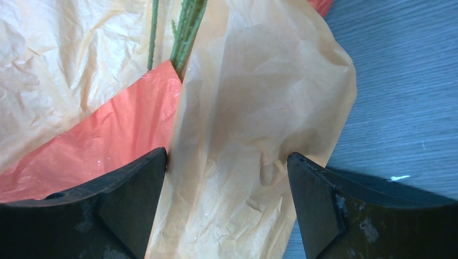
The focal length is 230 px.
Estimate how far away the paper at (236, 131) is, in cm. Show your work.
Real span ≈ 10.3 cm
Endpoints: (175, 119), (332, 151)
Apparent span = √((332 − 175)² + (151 − 119)²) = 160 px
Depth = focal length × real span / apparent span = 230 × 10.3 / 160 = 14.8 cm
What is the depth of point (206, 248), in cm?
17.0
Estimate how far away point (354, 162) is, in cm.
19.2
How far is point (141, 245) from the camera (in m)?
0.110
